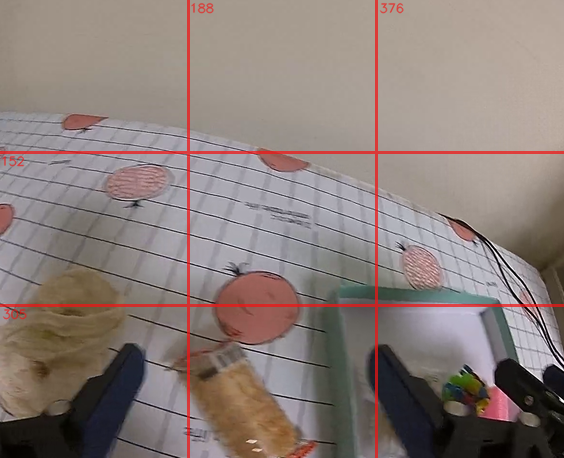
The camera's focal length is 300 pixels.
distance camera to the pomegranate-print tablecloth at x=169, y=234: 24.9 cm
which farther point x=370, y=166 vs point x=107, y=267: Point x=370, y=166
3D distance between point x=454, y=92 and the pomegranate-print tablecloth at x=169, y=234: 40.4 cm
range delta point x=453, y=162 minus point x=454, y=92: 7.1 cm
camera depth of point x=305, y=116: 39.0 cm
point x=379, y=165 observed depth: 42.7 cm
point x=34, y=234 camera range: 20.5 cm
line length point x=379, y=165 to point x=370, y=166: 1.4 cm
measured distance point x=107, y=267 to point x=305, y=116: 31.2 cm
